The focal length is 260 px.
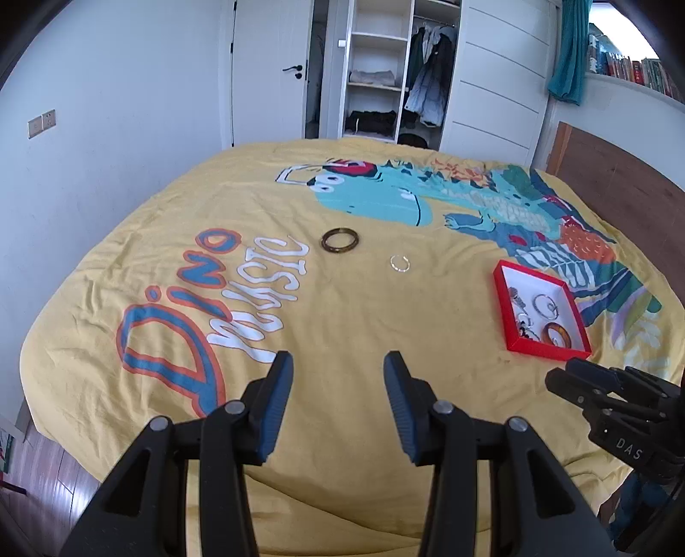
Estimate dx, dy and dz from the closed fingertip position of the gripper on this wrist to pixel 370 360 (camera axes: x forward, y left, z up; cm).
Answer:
(20.2, -4.0, -5.9)

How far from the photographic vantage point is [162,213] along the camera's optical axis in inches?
23.36

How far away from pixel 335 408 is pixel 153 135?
1.884 metres

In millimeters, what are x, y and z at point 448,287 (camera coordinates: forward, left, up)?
(456, -200, 3)

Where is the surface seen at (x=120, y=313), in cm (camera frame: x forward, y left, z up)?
(33.4, 37.3, -4.2)

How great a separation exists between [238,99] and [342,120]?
113.1 centimetres

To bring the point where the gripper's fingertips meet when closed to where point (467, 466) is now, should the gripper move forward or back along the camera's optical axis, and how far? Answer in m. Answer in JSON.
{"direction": "back", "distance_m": 0.079}

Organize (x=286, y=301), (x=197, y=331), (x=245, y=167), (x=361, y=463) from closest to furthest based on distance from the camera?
1. (x=361, y=463)
2. (x=197, y=331)
3. (x=286, y=301)
4. (x=245, y=167)

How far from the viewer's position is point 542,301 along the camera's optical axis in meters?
0.446

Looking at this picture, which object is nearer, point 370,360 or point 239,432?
point 239,432

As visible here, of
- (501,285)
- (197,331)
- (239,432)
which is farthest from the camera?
(501,285)

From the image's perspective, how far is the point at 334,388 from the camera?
0.299m

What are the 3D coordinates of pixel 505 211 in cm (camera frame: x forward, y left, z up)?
(73.5, -56.3, 26.2)

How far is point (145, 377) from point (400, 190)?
787 mm

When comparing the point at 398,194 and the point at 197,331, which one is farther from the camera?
the point at 398,194

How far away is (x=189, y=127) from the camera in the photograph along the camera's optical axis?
1507mm

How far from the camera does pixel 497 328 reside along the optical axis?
0.391 m

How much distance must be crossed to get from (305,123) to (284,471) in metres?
2.056

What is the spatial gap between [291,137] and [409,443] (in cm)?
211.9

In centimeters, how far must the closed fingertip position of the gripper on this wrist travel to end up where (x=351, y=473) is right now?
18.4

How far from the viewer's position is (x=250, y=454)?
0.209 ft

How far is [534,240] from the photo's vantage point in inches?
24.12

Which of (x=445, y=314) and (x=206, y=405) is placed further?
(x=445, y=314)

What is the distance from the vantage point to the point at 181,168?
159.4cm

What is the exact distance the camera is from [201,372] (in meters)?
0.287

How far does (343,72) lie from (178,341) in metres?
1.622

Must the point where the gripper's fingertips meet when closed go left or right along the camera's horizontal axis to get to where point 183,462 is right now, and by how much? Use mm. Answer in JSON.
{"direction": "left", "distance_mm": 51}
